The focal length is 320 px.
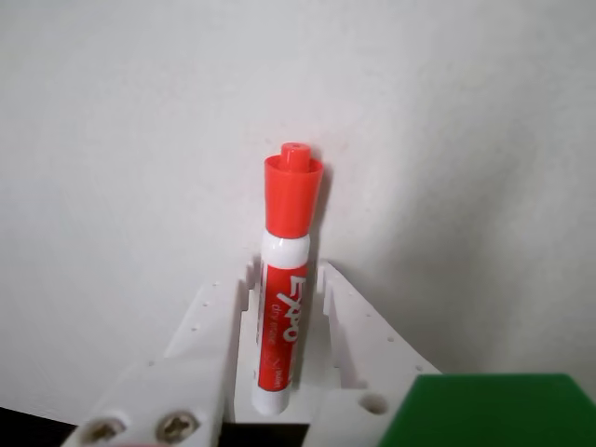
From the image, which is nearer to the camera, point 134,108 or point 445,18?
point 445,18

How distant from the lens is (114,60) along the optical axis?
0.116 m

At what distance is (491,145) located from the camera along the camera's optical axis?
0.103m

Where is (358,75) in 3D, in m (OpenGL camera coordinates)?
(0.020, 0.048, -0.102)

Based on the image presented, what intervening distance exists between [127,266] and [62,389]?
0.122 metres

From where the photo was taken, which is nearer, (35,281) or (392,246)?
(392,246)

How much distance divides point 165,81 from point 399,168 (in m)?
0.088

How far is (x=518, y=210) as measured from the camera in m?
0.109

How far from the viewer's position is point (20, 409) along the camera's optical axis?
0.750ft

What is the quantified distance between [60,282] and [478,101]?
20.2 centimetres

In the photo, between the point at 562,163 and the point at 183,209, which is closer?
the point at 562,163

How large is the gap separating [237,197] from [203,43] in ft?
0.177

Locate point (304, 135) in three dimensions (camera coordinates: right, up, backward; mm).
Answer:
(3, 32, -113)

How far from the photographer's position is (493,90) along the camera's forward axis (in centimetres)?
9.7

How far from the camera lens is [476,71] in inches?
3.76

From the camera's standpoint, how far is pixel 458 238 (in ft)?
0.384

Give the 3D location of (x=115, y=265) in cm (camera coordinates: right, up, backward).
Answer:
(-8.6, -1.8, -15.4)

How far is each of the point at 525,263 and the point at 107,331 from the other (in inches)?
7.75

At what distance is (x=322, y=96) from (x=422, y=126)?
34 mm

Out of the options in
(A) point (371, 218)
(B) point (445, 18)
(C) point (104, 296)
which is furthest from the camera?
(C) point (104, 296)

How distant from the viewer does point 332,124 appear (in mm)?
109

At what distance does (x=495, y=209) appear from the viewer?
11.0 cm

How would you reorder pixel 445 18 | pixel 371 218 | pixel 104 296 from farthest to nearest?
pixel 104 296
pixel 371 218
pixel 445 18
